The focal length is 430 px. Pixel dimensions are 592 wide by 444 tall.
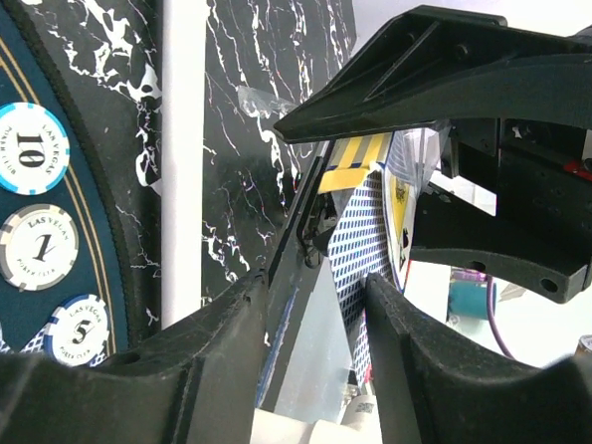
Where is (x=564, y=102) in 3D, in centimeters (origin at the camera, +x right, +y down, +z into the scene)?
(8.6, -3.8, 13.1)

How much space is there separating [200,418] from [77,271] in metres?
0.187

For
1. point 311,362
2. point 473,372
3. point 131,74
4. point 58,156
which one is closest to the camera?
point 473,372

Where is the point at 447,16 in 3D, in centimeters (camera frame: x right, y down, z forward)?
(6.2, -8.3, 17.1)

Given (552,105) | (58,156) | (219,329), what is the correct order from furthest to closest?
(58,156) → (552,105) → (219,329)

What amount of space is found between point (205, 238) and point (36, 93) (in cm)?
17.2

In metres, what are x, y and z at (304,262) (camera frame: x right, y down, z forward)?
(0.013, 0.054, 0.577)

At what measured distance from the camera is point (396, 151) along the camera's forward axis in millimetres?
173

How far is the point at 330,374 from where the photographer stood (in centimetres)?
76.0

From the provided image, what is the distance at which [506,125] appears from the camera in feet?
0.596

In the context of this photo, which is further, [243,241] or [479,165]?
[243,241]

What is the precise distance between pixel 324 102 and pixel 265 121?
0.257 meters

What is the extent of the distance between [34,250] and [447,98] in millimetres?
189

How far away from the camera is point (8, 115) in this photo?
18.4cm

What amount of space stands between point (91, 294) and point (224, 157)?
0.165m

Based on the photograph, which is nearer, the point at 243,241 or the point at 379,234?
the point at 379,234

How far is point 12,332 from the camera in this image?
0.198 metres

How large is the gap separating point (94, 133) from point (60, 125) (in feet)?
0.096

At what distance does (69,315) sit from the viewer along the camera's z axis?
0.728ft

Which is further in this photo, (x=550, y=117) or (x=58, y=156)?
(x=58, y=156)

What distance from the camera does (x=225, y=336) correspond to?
0.087 metres

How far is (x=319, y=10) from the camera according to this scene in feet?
1.808

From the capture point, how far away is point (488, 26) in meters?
0.154
